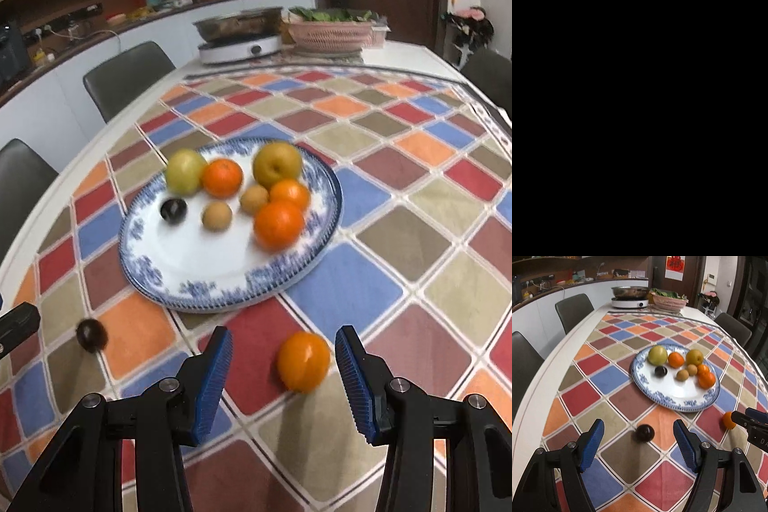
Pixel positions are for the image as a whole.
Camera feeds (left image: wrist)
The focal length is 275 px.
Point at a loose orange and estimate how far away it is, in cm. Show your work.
Position in the image: (304, 368)
Edge pixels: (277, 353), (328, 371)
Apparent size = sqrt((328 - 277)^2 + (371 - 353)^2) = 54 px
True size ≈ 3.1 cm
Distance = focal length * true size / apparent size = 275 * 3.1 / 54 = 15.8 cm
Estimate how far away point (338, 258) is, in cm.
21.6
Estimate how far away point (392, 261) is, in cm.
20.9
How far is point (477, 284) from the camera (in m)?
0.187
